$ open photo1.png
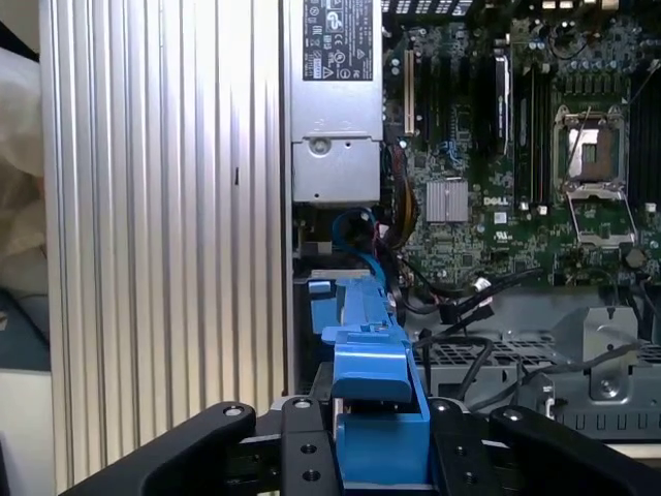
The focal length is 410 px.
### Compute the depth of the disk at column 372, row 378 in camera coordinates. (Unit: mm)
Approximately 105 millimeters

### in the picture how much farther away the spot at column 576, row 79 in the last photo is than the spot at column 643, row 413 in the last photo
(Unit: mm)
Approximately 61 millimeters

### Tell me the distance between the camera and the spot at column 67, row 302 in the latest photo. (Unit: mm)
Approximately 469 millimeters

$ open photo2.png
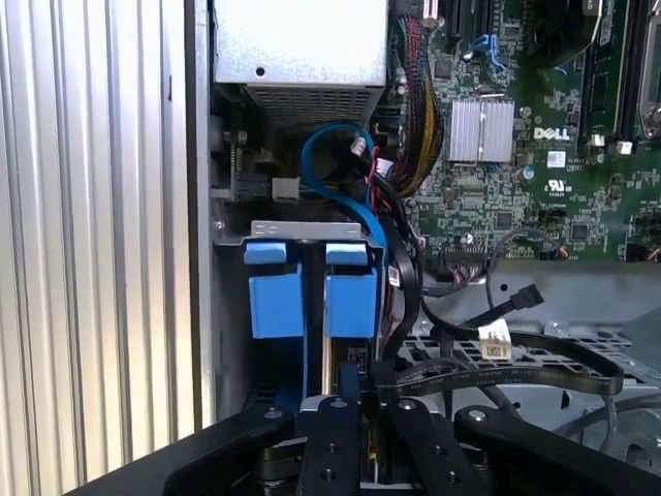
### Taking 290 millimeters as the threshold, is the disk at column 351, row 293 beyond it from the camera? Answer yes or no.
No

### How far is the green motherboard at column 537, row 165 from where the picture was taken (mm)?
Approximately 294 millimeters

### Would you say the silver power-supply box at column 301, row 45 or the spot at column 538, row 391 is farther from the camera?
The spot at column 538, row 391

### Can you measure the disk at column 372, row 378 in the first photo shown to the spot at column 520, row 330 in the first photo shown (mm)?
Approximately 410 millimeters

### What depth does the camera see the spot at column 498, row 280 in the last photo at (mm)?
Approximately 317 millimeters

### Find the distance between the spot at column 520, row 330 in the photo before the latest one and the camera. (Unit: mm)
Approximately 457 millimeters

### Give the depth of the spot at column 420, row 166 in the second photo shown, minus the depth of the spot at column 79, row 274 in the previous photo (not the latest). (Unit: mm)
-236 millimeters

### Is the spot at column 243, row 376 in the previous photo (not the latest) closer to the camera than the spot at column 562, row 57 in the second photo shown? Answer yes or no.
No

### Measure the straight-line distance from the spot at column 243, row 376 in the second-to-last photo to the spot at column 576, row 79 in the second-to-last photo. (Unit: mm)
Approximately 487 millimeters

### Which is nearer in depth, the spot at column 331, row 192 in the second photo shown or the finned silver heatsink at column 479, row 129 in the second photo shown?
The spot at column 331, row 192 in the second photo shown

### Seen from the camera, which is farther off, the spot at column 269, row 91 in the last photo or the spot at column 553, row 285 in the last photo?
The spot at column 553, row 285 in the last photo

